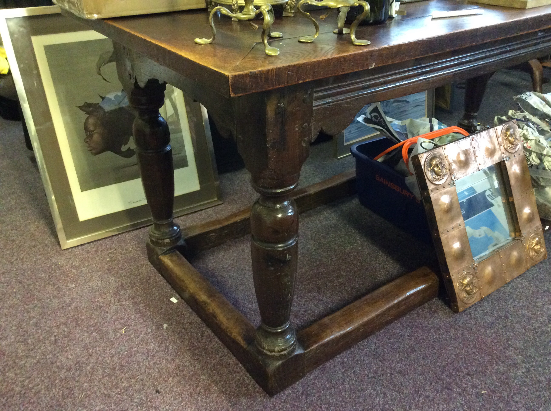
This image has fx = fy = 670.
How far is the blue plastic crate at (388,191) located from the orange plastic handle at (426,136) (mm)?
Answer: 235 millimeters
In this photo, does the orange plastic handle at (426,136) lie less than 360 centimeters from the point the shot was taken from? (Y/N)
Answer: Y
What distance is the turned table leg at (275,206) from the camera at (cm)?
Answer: 136.5 centimeters
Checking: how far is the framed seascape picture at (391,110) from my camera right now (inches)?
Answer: 107.7 inches
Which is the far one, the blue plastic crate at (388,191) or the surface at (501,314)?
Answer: The blue plastic crate at (388,191)
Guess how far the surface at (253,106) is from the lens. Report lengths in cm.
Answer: 127.1 centimeters
